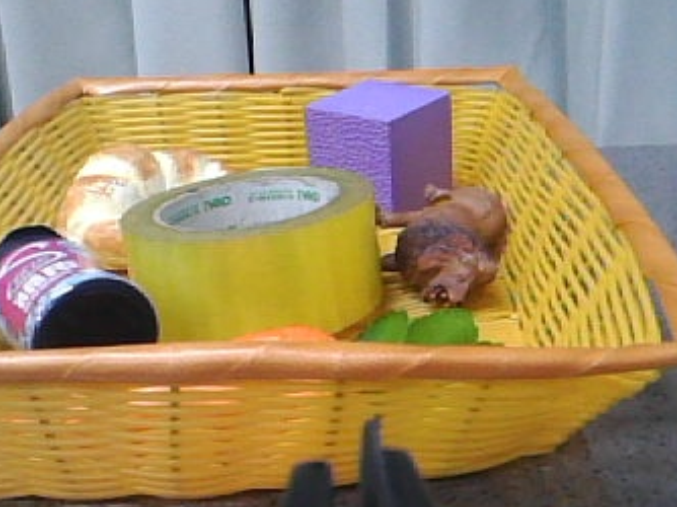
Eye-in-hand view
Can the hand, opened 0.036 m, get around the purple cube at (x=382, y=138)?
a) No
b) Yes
a
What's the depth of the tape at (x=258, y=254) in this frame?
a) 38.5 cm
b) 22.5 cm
a
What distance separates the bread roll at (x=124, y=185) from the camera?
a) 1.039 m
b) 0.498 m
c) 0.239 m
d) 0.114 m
b
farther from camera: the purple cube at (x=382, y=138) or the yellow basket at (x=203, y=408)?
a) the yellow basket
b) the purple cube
b
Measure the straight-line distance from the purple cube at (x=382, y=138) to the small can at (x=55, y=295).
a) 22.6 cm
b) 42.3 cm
a
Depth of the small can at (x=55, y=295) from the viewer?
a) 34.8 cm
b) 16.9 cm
a
